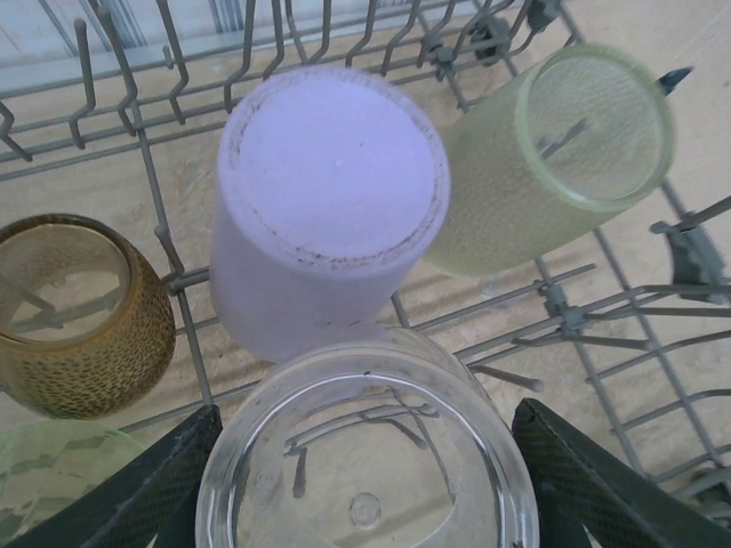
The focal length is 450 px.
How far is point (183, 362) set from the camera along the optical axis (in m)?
0.257

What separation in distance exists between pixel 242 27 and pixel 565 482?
395 mm

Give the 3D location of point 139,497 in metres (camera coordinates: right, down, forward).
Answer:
(-0.031, 0.032, 0.062)

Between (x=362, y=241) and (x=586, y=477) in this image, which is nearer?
(x=586, y=477)

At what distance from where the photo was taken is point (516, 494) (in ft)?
0.248

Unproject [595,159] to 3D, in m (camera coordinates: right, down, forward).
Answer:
(0.077, -0.037, 0.146)

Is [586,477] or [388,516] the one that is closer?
[586,477]

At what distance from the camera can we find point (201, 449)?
0.265 ft

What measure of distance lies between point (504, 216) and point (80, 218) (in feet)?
0.497

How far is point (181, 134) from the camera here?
0.305 m

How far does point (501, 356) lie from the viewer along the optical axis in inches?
10.90

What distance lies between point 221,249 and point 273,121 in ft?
0.141

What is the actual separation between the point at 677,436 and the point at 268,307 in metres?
0.275

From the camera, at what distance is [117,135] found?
30.0cm

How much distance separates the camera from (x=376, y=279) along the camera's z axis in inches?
4.41

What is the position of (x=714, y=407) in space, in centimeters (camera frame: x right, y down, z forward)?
(22.4, 8.6, 28.0)

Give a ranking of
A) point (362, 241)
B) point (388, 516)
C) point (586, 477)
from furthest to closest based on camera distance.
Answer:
point (388, 516)
point (362, 241)
point (586, 477)

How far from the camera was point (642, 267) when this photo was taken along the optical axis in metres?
0.306

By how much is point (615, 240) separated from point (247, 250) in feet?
0.947

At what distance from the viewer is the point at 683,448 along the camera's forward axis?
0.881 feet

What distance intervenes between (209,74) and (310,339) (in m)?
0.254

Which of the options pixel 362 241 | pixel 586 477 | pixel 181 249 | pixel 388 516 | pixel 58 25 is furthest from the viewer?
pixel 58 25

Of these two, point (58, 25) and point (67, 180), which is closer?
point (67, 180)
